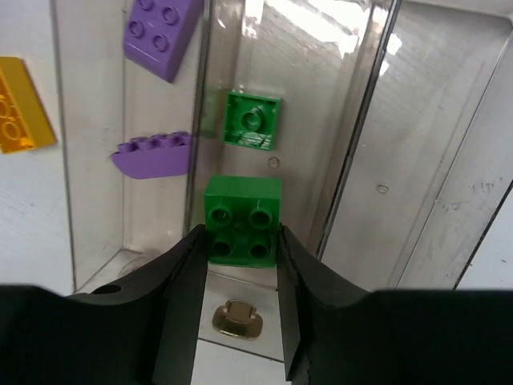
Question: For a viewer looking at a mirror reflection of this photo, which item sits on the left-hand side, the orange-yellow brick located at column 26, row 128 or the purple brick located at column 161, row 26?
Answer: the purple brick

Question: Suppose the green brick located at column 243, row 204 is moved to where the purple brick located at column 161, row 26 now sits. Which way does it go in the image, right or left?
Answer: left

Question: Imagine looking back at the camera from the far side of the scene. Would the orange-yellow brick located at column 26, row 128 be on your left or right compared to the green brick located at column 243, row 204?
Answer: right

